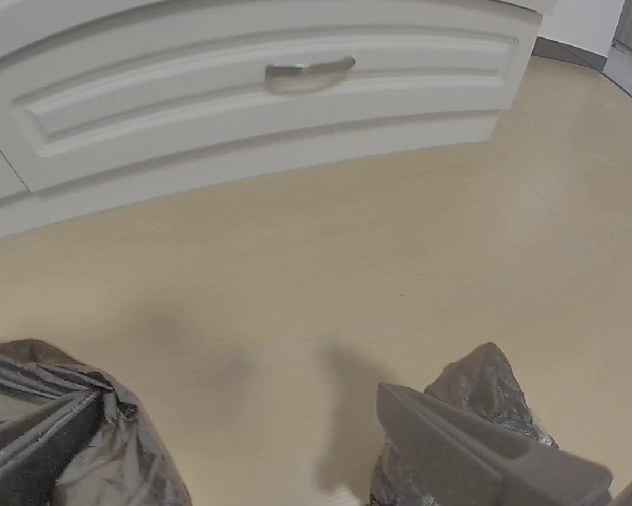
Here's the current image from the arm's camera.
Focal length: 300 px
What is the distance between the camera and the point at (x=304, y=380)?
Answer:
0.284 metres.
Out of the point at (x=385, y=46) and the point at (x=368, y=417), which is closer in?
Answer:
The point at (x=368, y=417).
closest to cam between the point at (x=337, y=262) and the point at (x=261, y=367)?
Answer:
The point at (x=261, y=367).
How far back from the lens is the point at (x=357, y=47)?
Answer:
0.317 metres.
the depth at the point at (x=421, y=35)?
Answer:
0.329 metres.
